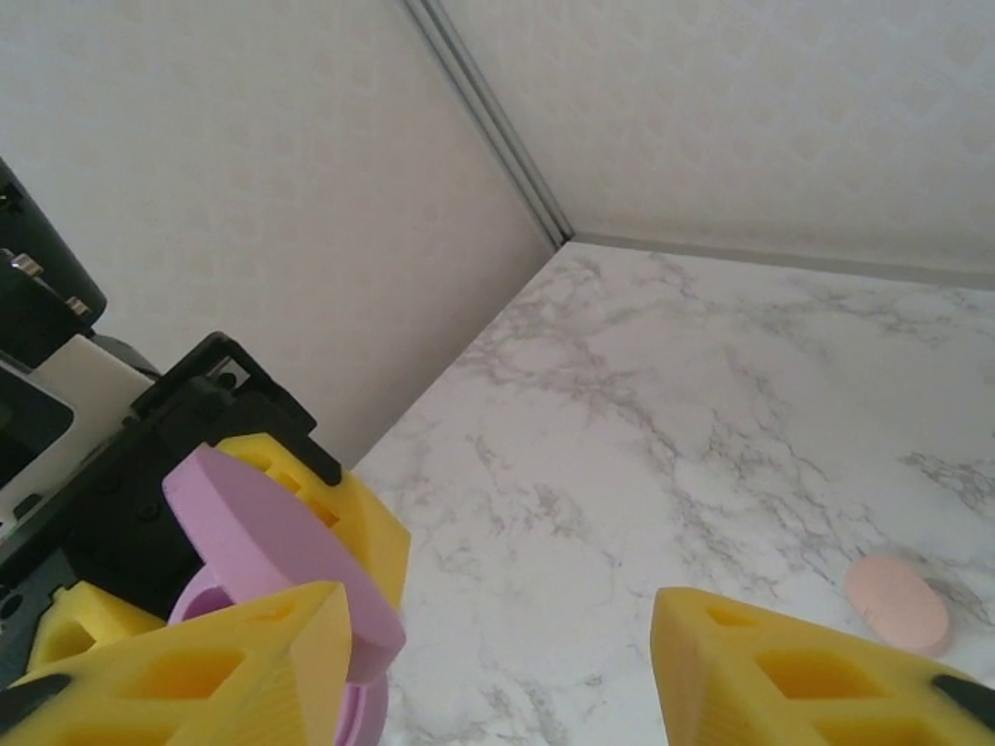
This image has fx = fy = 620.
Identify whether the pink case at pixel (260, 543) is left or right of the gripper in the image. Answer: Left, I think.
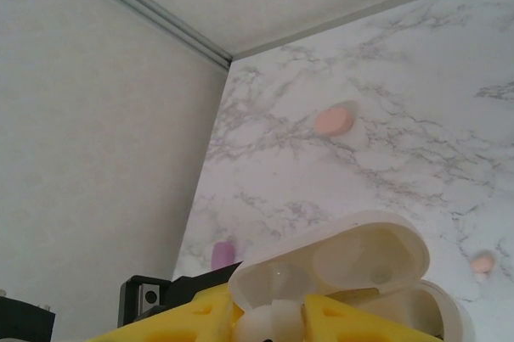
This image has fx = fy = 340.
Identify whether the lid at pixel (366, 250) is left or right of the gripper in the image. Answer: Right, I think.
